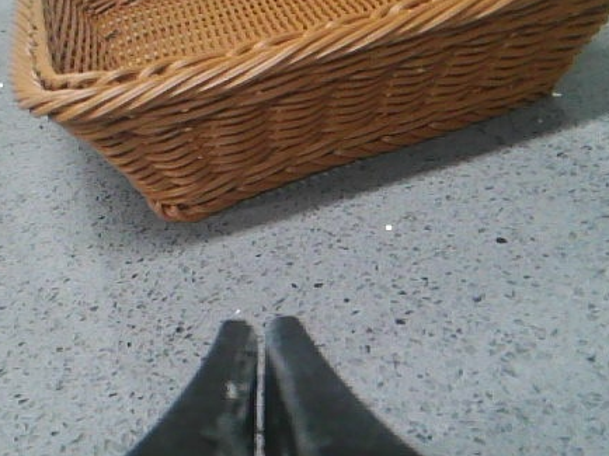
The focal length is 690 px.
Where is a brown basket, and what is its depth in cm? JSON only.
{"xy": [171, 70], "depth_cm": 19.7}
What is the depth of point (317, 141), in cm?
24.5
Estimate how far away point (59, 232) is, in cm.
26.8
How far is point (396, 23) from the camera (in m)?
0.21
